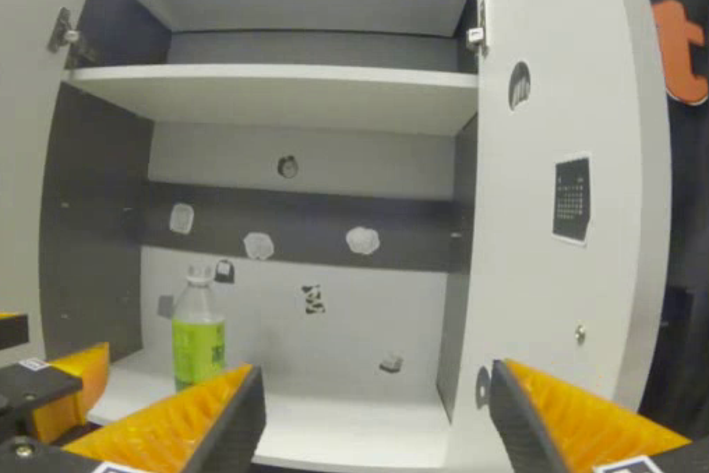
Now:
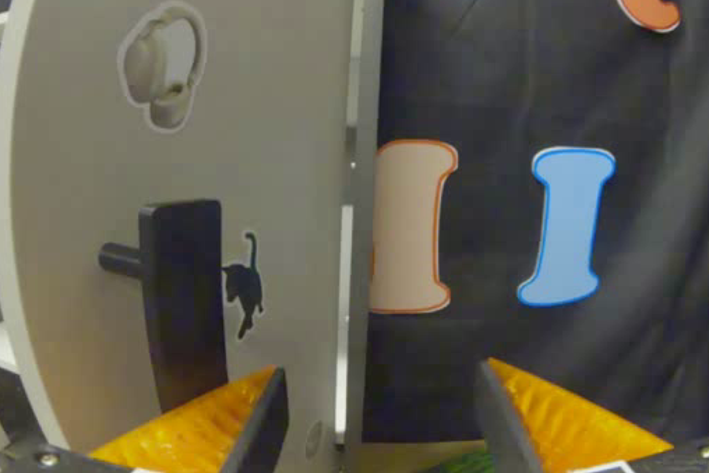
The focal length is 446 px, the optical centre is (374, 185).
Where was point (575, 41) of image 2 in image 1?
hidden
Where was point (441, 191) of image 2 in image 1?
hidden
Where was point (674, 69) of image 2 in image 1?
[705, 138]
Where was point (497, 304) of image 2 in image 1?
hidden
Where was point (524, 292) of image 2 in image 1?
hidden
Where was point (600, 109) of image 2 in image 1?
hidden
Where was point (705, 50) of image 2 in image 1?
out of view
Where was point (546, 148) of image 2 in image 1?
hidden
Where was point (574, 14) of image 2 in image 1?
hidden
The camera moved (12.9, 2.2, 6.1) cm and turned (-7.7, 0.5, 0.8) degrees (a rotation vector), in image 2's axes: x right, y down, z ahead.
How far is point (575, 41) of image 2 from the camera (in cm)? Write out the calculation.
In image 1: hidden, so can't triangulate
Depth ≈ 66.7 cm
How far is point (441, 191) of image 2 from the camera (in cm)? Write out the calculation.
In image 1: hidden, so can't triangulate
Depth ≈ 68.5 cm
